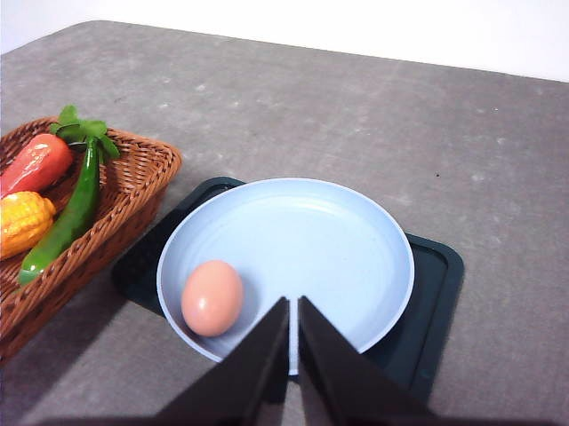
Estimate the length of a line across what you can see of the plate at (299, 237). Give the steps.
Physical span ≈ 19.3 cm
Edges: (162, 252), (409, 295)
Apparent span = √((409 − 162)² + (295 − 252)²) = 251 px
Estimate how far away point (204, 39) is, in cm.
76.4
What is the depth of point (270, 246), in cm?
35.6
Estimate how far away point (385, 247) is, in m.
0.338
